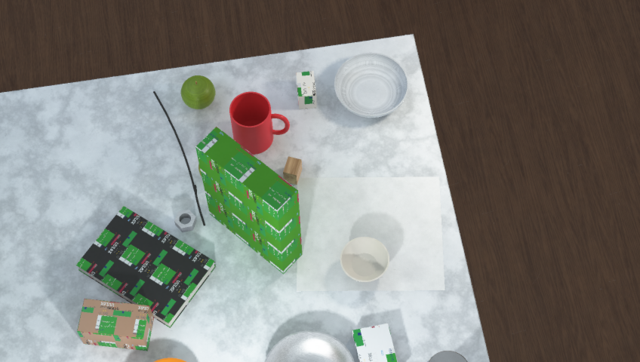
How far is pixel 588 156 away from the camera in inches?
132.68

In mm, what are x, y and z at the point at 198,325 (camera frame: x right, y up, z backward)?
(-237, -283, -2449)

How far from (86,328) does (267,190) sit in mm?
452

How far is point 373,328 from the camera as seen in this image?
2.41 metres

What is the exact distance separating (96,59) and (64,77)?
104 millimetres

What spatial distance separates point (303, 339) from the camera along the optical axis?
7.902 ft

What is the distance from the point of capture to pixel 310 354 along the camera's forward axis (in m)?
2.41

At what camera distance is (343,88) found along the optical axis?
2675mm

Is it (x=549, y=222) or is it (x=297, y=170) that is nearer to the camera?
(x=297, y=170)

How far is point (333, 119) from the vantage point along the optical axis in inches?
104.65

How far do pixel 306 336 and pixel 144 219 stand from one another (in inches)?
16.28

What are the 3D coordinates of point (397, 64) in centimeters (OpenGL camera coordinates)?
(16.5, 24.9, -267.3)

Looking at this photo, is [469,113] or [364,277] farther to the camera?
[469,113]

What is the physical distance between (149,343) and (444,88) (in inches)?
53.92

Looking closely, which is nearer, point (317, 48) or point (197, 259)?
point (197, 259)

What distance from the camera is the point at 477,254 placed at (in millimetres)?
3243

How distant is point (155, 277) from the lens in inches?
97.18

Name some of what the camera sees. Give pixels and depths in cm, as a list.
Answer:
- box (250, 199): 229.6 cm
